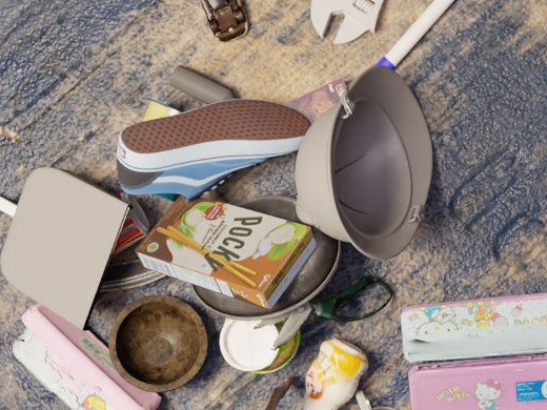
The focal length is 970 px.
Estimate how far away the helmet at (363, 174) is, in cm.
111.8
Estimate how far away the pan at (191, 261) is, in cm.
117.6
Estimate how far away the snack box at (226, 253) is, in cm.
111.1
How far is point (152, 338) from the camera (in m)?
1.176
